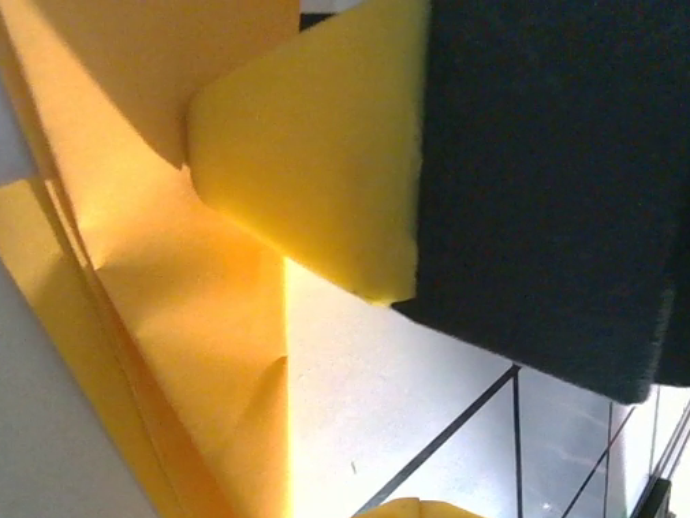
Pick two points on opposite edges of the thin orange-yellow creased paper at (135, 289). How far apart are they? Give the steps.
True size ≈ 3.8 cm
Edges: (23, 289), (283, 289)
Size in the image = 283 − 23 = 260 px
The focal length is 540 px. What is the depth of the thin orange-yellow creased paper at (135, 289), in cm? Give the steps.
Distance from the camera = focal length × true size / size in the image = 540 × 3.8 / 260 = 7.9 cm
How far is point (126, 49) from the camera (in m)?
0.068
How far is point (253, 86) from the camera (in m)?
0.065
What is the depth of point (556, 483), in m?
0.233
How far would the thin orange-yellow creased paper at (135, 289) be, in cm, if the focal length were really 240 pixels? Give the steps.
Distance from the camera = focal length × true size / size in the image = 240 × 3.8 / 260 = 3.5 cm
